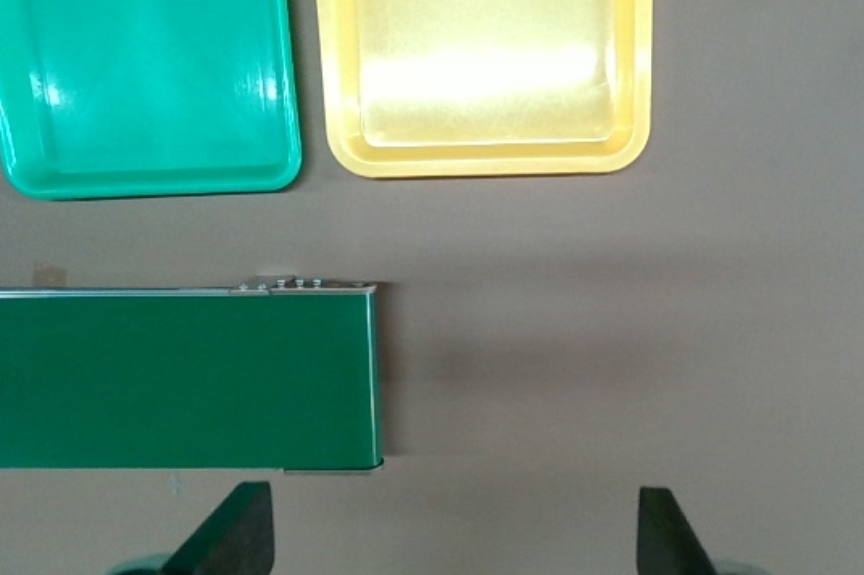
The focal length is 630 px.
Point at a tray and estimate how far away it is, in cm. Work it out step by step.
Position in the image: (486, 10)
Edges: (321, 31), (650, 31)
Span in pixels = 650 - 321 = 329 px
True span: about 26.3 cm
Distance = focal length * true span / span in pixels = 630 * 26.3 / 329 = 50.4 cm
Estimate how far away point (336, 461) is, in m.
0.518
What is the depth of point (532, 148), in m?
0.532
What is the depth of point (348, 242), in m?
0.552
